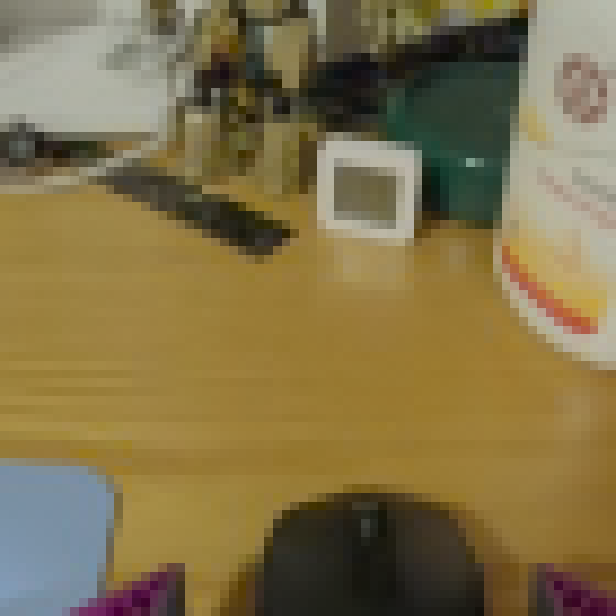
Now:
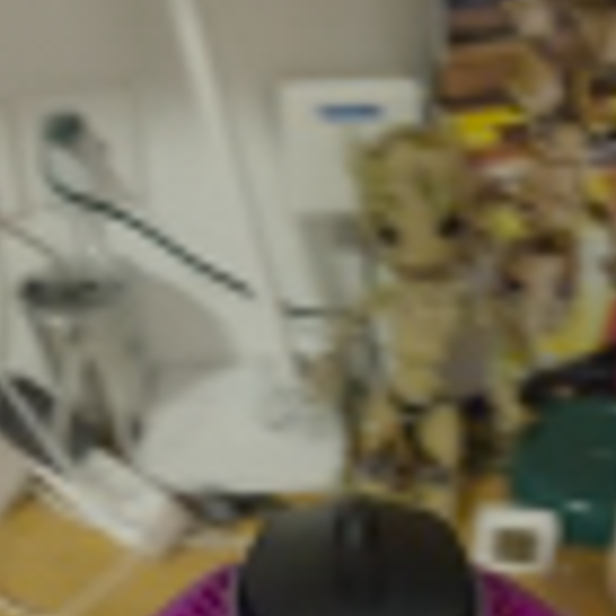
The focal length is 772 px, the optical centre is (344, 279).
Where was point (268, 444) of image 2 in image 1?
[101, 83]
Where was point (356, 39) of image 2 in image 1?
out of view
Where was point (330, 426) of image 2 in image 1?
[171, 61]
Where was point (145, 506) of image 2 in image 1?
out of view
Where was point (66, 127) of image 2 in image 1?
out of view
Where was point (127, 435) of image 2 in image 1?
out of view
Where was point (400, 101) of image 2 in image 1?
out of view
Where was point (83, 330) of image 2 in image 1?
out of view
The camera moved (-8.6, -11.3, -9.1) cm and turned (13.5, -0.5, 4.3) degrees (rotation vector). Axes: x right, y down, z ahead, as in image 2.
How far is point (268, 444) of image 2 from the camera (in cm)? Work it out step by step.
In image 1: (101, 83)
Lens distortion: too large to triangulate
Depth by eye ≈ 52.2 cm
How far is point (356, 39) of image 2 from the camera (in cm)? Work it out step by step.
In image 1: out of view, so can't triangulate
Depth by eye ≈ 51.4 cm
